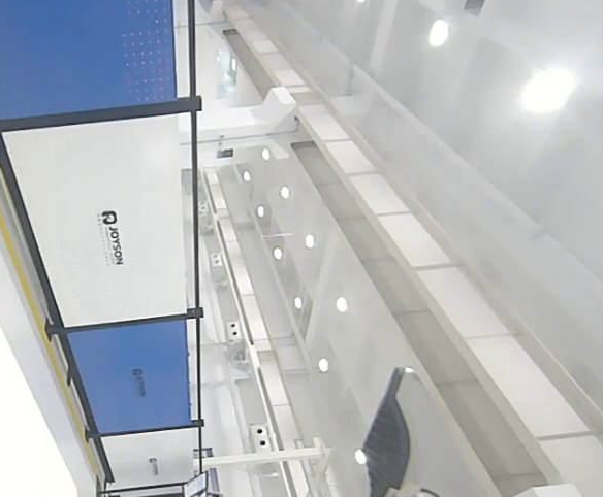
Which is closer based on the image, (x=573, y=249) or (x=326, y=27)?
(x=573, y=249)

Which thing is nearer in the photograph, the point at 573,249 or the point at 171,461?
the point at 171,461

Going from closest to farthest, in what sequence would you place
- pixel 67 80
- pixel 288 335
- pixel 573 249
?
pixel 67 80
pixel 573 249
pixel 288 335

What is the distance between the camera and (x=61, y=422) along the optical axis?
7.142 ft

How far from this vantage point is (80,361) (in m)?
2.244

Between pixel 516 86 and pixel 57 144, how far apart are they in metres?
3.688

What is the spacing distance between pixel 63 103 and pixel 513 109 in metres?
3.679

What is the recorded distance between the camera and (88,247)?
6.622 feet

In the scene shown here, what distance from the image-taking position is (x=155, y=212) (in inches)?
81.96

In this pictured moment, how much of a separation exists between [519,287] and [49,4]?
412.2 centimetres

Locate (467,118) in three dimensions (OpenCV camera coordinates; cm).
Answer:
(127.2, -104.4, 489.7)

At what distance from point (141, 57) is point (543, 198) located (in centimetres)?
346.5

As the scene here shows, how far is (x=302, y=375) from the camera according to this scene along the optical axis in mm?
5694

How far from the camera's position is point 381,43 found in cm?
562.7

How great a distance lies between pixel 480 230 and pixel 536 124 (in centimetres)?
94.2

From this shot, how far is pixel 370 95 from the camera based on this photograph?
19.479 feet

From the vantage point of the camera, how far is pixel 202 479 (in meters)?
2.972

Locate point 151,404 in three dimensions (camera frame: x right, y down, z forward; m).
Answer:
(-0.886, 0.949, 2.554)

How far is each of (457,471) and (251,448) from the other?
16.739ft

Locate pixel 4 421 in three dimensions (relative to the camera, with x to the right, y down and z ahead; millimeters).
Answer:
(-361, 212, 466)

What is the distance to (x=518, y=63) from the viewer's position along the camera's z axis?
4419mm

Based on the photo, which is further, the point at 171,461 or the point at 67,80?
the point at 171,461

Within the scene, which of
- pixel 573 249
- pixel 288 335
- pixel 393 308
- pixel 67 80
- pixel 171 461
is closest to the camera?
pixel 67 80
